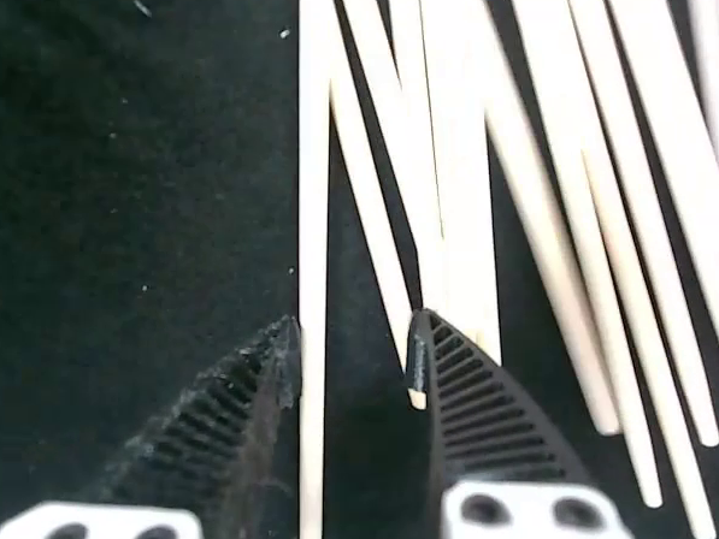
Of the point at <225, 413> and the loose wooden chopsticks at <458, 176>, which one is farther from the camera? It's the loose wooden chopsticks at <458, 176>.
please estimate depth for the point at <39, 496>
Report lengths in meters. 0.131 m, roughly.
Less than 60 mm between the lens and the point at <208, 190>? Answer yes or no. No
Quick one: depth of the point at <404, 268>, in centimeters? Around 12.7 cm.
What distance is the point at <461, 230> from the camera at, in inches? Its depth is about 5.0 in.
